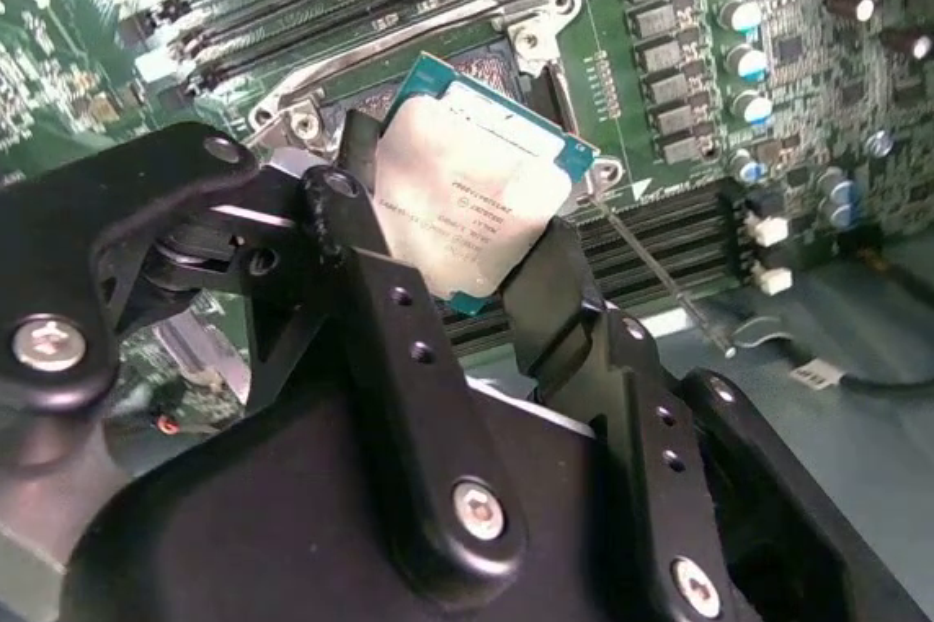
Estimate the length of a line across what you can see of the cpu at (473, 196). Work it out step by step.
Physical size ≈ 4.3 cm
Opposite edges: (378, 139), (539, 236)
Apparent size = sqrt((539 - 378)^2 + (236 - 139)^2) = 188 px
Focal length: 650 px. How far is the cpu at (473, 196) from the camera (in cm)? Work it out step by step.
Depth = focal length * physical size / apparent size = 650 * 4.3 / 188 = 14.9 cm
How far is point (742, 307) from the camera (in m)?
0.229
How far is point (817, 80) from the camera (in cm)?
19.5
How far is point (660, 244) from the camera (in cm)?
22.1
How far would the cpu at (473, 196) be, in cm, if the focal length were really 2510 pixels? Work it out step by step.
Depth = focal length * physical size / apparent size = 2510 * 4.3 / 188 = 57.4 cm
